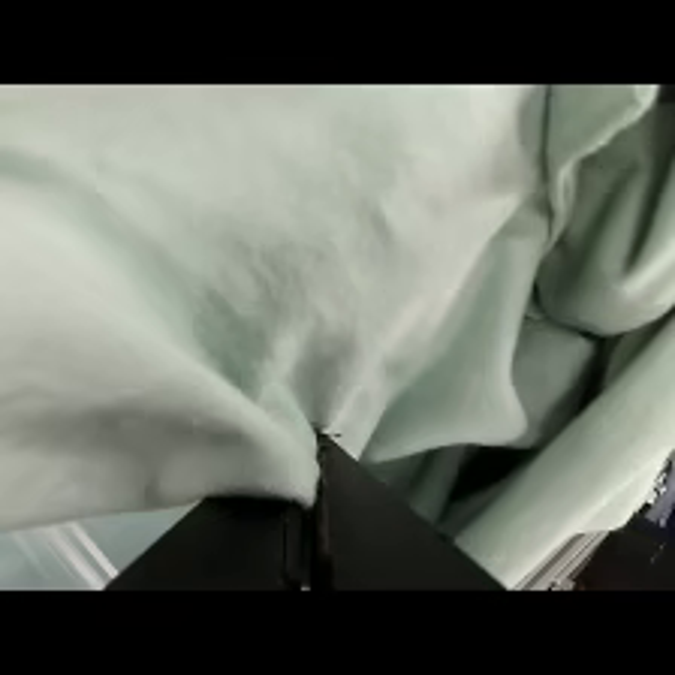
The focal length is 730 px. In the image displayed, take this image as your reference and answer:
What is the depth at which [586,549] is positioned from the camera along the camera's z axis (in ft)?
1.47

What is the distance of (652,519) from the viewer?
49.3cm

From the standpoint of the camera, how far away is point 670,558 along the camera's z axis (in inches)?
17.98

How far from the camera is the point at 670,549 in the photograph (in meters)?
0.46
